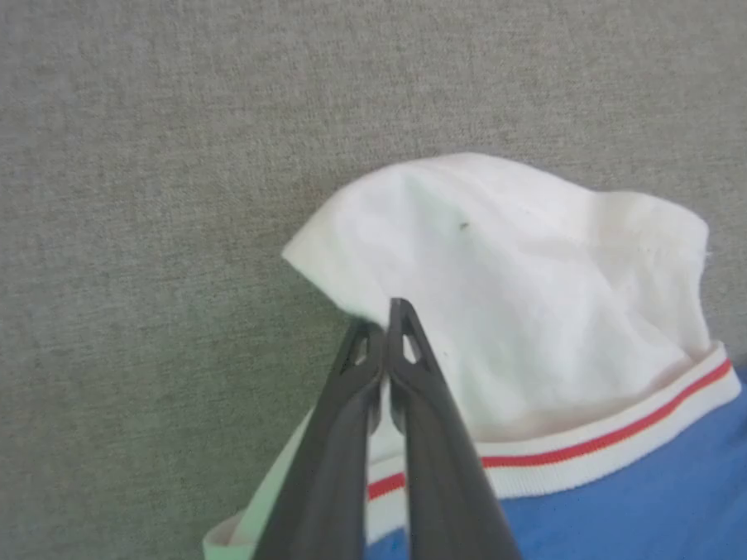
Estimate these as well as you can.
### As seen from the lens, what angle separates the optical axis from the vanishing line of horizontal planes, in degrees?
83 degrees

